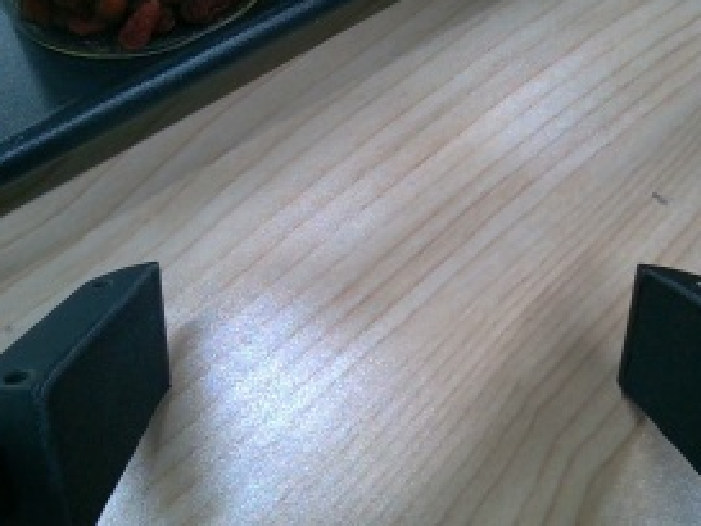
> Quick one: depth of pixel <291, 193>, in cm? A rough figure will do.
about 12cm
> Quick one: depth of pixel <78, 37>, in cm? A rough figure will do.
about 13cm
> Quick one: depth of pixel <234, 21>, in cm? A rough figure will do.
about 13cm
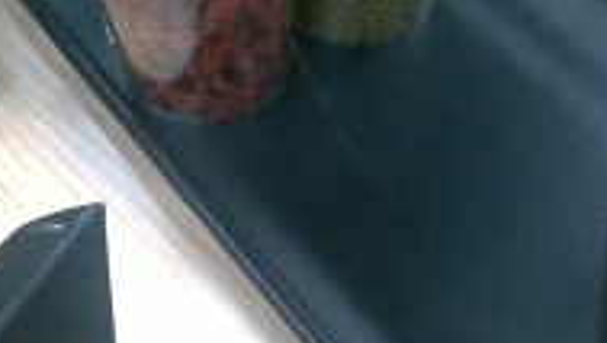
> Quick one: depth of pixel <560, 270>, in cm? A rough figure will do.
about 24cm
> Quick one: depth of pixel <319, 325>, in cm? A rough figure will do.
about 23cm
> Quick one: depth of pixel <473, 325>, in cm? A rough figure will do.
about 23cm
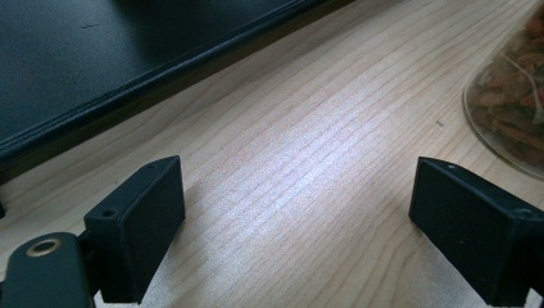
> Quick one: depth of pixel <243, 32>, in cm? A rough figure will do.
about 13cm
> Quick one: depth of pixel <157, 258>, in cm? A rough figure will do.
about 7cm
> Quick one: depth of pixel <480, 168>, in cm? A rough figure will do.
about 12cm
